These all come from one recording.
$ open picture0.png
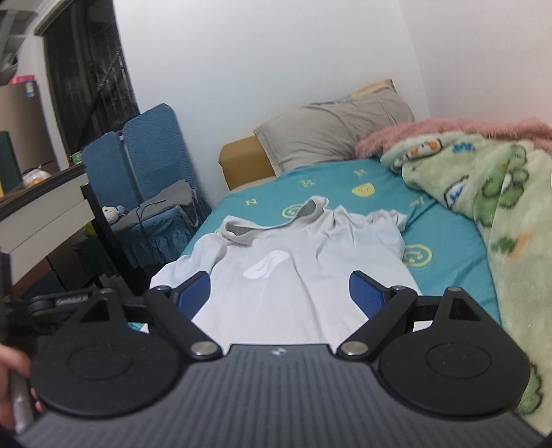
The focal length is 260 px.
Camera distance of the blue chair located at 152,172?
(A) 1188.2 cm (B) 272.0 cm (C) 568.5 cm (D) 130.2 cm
(D)
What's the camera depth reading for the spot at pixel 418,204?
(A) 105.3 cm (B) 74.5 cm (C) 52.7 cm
(C)
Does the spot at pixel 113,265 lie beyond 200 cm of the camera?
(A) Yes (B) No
(B)
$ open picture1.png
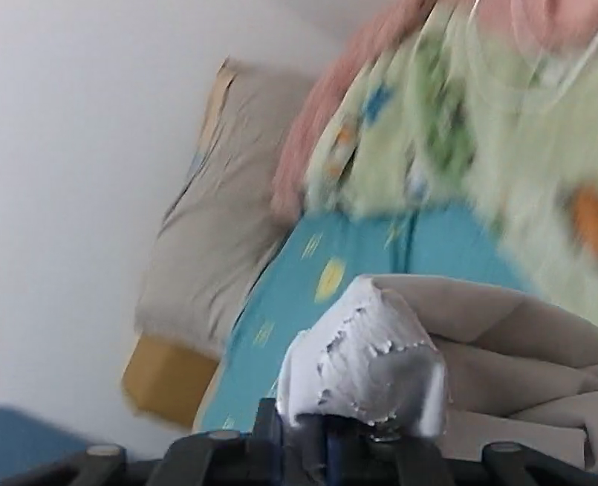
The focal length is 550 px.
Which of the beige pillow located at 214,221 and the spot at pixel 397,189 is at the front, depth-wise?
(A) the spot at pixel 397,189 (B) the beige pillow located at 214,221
(A)
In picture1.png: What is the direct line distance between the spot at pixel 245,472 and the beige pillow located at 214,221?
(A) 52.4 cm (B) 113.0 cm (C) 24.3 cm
(B)
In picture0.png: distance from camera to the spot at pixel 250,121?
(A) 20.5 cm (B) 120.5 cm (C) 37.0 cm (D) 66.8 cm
(B)
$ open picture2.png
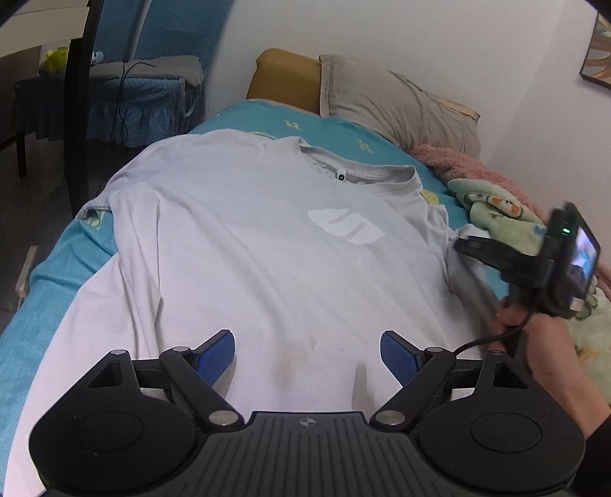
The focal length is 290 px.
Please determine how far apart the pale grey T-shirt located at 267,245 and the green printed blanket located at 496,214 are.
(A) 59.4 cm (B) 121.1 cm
(A)
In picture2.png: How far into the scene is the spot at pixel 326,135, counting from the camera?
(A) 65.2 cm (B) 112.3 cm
(A)
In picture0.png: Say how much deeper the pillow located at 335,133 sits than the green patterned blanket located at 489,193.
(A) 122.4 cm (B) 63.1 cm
(B)
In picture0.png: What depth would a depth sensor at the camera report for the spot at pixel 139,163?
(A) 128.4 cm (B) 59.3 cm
(A)
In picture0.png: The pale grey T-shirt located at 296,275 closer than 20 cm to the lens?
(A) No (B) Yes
(A)
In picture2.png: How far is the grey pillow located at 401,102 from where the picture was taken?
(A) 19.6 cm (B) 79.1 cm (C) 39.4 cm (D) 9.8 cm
(B)
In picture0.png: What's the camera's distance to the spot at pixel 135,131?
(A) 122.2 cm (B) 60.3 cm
(A)
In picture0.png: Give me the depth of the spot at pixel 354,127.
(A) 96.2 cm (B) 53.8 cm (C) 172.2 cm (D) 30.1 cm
(A)
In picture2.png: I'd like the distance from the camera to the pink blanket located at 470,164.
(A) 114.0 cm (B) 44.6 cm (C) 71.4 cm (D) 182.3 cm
(C)
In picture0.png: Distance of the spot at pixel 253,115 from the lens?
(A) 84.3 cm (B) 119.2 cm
(B)
